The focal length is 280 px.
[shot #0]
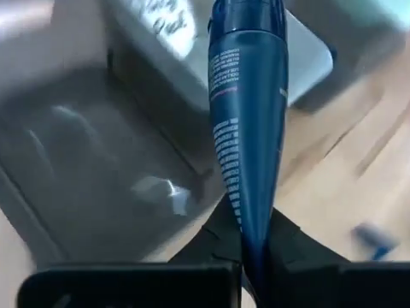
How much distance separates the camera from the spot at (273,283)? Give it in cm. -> 6.5cm.
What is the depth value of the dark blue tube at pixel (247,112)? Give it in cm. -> 8.3cm.
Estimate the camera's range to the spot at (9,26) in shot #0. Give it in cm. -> 20.3cm.
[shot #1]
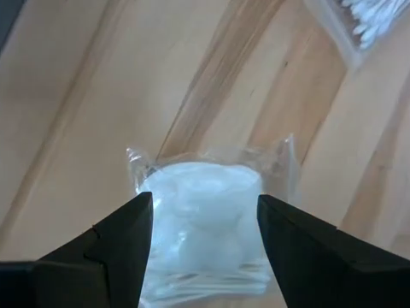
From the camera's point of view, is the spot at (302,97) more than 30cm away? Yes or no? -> No.
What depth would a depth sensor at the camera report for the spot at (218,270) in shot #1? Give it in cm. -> 14.6cm.
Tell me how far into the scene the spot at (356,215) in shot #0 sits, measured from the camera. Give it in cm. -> 27.6cm.
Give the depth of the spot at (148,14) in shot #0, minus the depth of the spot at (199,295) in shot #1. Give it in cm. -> 11.9cm.
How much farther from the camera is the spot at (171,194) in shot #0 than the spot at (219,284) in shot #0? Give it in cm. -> 20.1cm.
